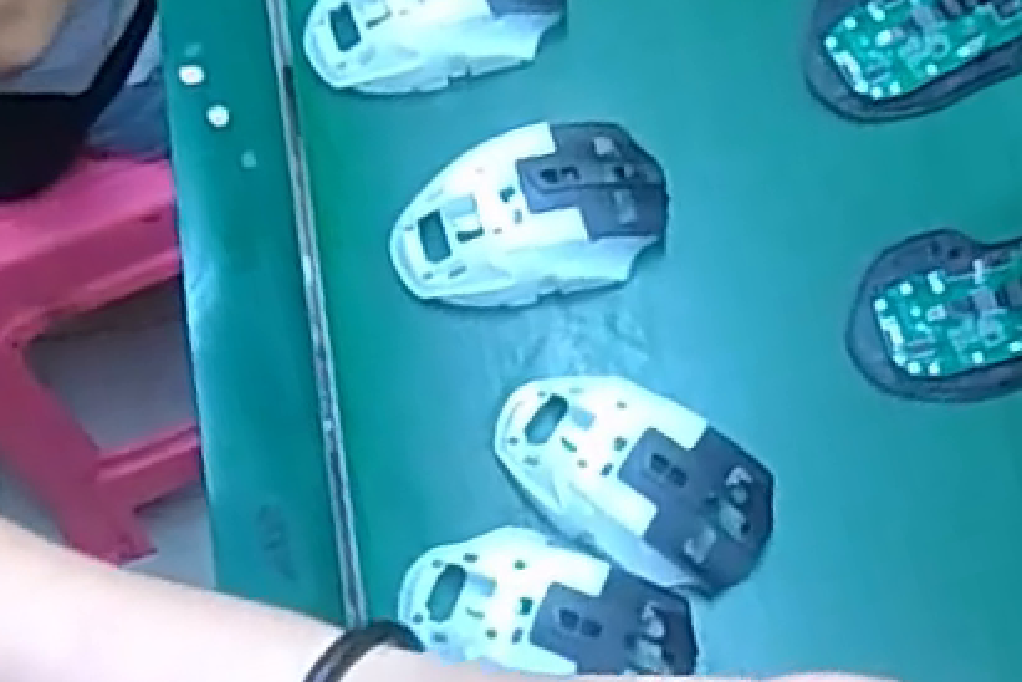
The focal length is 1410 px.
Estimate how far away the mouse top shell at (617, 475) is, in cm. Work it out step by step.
Endpoints: (504, 402), (767, 550)
Physical span ≈ 12.0 cm
Span in pixels = √((767 - 504)² + (550 - 402)²) = 302 px
Depth = focal length × physical span / span in pixels = 1410 × 12.0 / 302 = 56.0 cm
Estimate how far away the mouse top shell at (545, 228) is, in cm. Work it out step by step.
Endpoints: (388, 249), (667, 191)
Physical span ≈ 11.9 cm
Span in pixels = √((667 - 388)² + (249 - 191)²) = 285 px
Depth = focal length × physical span / span in pixels = 1410 × 11.9 / 285 = 58.9 cm
